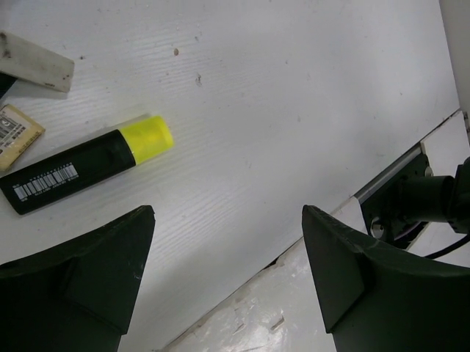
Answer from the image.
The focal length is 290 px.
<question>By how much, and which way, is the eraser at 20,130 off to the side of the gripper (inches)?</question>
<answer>4.6 in to the left</answer>
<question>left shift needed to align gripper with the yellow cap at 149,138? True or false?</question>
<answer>true</answer>
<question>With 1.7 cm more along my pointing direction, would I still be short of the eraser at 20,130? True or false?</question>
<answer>true</answer>
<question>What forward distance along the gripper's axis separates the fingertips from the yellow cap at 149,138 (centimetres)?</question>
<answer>6.6 cm</answer>
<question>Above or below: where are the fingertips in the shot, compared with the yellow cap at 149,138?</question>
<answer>below</answer>
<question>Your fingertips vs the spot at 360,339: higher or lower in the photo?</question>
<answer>higher</answer>
